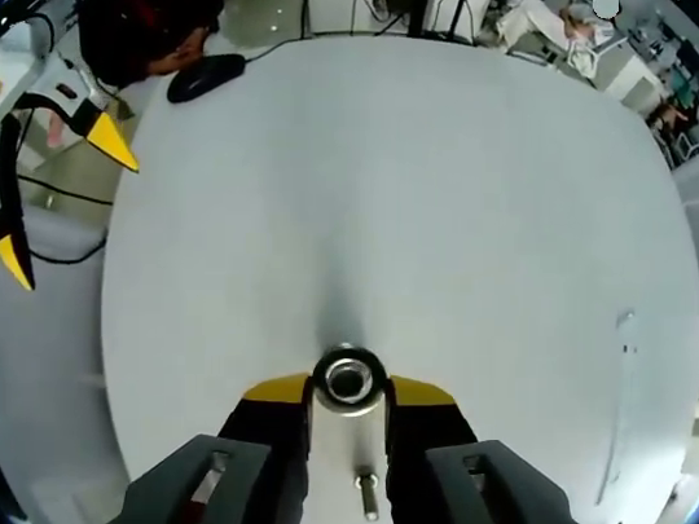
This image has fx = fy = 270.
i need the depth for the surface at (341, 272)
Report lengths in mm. 212 millimeters.
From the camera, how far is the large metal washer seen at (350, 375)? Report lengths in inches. 5.0 inches.
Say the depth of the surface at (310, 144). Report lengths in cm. 24.2 centimeters.
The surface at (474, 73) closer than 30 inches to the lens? Yes.
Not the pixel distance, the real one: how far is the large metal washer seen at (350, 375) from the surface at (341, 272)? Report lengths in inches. 3.9 inches.
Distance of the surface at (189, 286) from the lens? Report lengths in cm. 20.4 centimeters.
